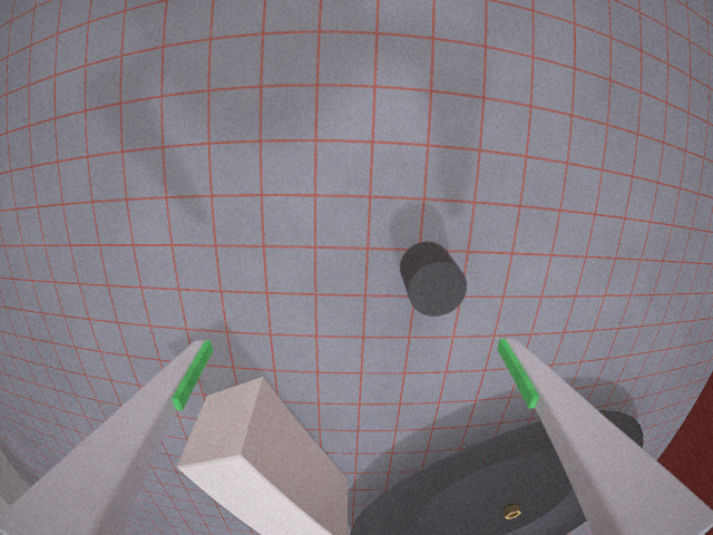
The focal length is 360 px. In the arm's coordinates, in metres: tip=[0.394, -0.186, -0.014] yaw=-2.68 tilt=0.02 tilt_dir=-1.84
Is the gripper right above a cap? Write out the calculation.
Cap: at (432, 279)
Where the gripper would land: (353, 286)
Gap right in the picture: about 0.028 m
Gap up in the picture: about 0.013 m
Picture right, in the arm's axes = (cos(yaw), sin(yaw)) = (cos(-2.68), sin(-2.68)) = (-0.895, -0.445)
Picture up, in the arm's axes = (-sin(yaw), cos(yaw)) = (0.445, -0.895)
Move = gap right * picture right + gap up * picture up = 0.028 * (-0.895, -0.445) + 0.013 * (0.445, -0.895) = (-0.019, -0.024) m
Goal = tip + move = (0.394, -0.186) + (-0.019, -0.024) = (0.375, -0.210) m
Distance to move = sqrt((-0.019)^2 + (-0.024)^2) = 0.031 m
Lined up (within 0.02 m)? 0.031 >= 0.02, so no
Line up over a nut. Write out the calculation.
Nut: at (511, 512)
Where the gripper would land: (353, 286)
Gap right in the picture: about 0.124 m
Gap up in the picture: about -0.197 m
Picture right, in the arm's axes = (cos(yaw), sin(yaw)) = (cos(-2.68), sin(-2.68)) = (-0.895, -0.445)
Picture up, in the arm's axes = (-sin(yaw), cos(yaw)) = (0.445, -0.895)
Move = gap right * picture right + gap up * picture up = 0.124 * (-0.895, -0.445) + (-0.197) * (0.445, -0.895) = (-0.199, 0.121) m
Goal = tip + move = (0.394, -0.186) + (-0.199, 0.121) = (0.195, -0.065) m
Distance to move = sqrt((-0.199)^2 + 0.121^2) = 0.233 m
Lined up already (within 0.02 m)? 0.233 >= 0.02, so no
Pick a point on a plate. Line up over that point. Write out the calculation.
Plate: at (487, 489)
Where the gripper would land: (353, 286)
Gap right in the picture: about 0.096 m
Gap up in the picture: about -0.163 m
Picture right, in the arm's axes = (cos(yaw), sin(yaw)) = (cos(-2.68), sin(-2.68)) = (-0.895, -0.445)
Picture up, in the arm's axes = (-sin(yaw), cos(yaw)) = (0.445, -0.895)
Move = gap right * picture right + gap up * picture up = 0.096 * (-0.895, -0.445) + (-0.163) * (0.445, -0.895) = (-0.158, 0.103) m
Goal = tip + move = (0.394, -0.186) + (-0.158, 0.103) = (0.236, -0.083) m
Distance to move = sqrt((-0.158)^2 + 0.103^2) = 0.189 m
Lined up already (within 0.02 m)? 0.189 >= 0.02, so no
